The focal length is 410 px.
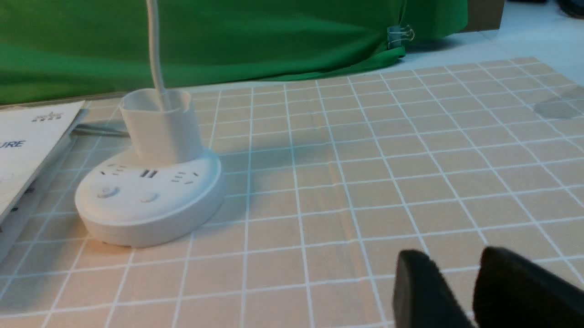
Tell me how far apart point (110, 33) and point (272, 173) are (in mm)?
322

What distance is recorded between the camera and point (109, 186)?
36.1cm

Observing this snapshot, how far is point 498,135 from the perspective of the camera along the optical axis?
1.460 ft

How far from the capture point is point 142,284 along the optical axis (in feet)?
1.029

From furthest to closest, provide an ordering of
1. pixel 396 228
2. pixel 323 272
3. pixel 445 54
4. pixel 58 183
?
pixel 445 54 → pixel 58 183 → pixel 396 228 → pixel 323 272

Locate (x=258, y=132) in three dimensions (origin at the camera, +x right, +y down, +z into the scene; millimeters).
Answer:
(-50, -46, 486)

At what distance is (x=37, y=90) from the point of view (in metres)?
0.579

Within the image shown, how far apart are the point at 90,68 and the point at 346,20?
1.190 feet

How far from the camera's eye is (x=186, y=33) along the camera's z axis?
0.570 m

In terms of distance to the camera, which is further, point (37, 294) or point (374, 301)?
point (37, 294)

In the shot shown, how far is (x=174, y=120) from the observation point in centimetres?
36.4

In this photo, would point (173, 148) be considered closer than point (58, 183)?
Yes

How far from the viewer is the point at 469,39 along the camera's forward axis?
0.677 meters

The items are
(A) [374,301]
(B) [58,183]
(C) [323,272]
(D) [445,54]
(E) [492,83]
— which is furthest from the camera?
(D) [445,54]

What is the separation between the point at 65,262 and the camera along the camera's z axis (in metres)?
0.338

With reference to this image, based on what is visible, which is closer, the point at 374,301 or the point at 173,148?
the point at 374,301

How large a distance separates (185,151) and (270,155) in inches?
3.75

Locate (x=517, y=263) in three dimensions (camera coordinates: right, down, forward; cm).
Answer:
(5.1, 2.2, 9.8)

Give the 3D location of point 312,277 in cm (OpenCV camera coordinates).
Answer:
(0.9, 7.9, 30.9)

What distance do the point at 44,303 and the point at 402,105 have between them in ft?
1.373

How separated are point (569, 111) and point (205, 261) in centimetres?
43.3

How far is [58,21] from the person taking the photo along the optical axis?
54.2cm

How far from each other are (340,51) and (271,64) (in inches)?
4.05
